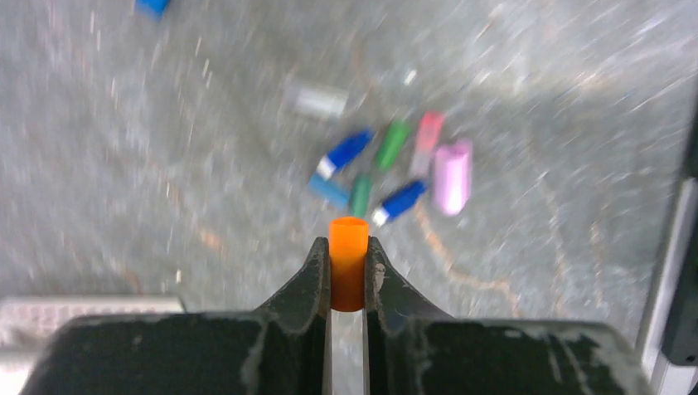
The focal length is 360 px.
Check: the orange pen cap at pixel column 347, row 231 nearer than 6 cm to camera? no
Work out how far the pale loose cap at pixel column 318, row 101 is from the camera's viewpoint. In cm, please. 23.3 cm
What is the distance between the camera and pixel column 307, row 204? In cm, please. 26.8 cm
Which is further off, pixel column 551, row 197 or pixel column 410, row 259? pixel column 410, row 259
Report the depth value at pixel column 239, row 209. In cm, please. 27.8 cm
Can you tell how far pixel column 607, row 182 is from the camera? In cm, please. 22.9 cm
depth from camera for pixel column 157, row 155
In cm, please. 26.8 cm
Find the distance between pixel column 522, row 240 and the camera. In cm, please. 25.6 cm
